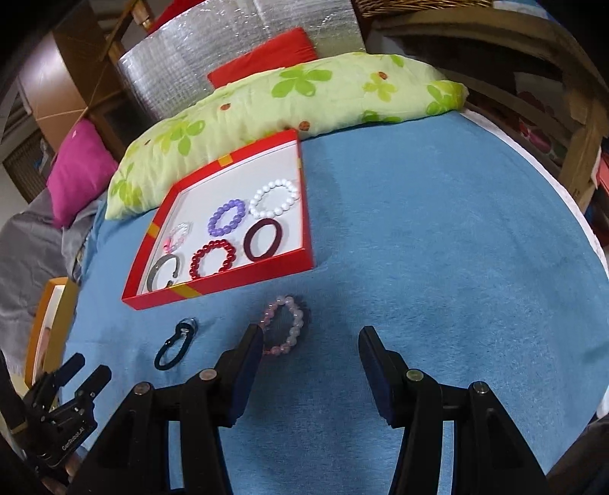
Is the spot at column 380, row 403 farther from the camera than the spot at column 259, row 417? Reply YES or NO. NO
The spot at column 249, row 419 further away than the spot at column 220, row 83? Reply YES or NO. NO
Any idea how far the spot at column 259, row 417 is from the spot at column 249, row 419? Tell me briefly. That's roughly 0.9 centimeters.
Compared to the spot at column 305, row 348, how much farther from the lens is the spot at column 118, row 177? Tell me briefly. The spot at column 118, row 177 is 23.3 centimeters farther back.
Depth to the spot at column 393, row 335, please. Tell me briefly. The depth is 15.6 centimeters.
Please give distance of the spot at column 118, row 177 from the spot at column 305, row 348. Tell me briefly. Looks like 59.7 centimeters.
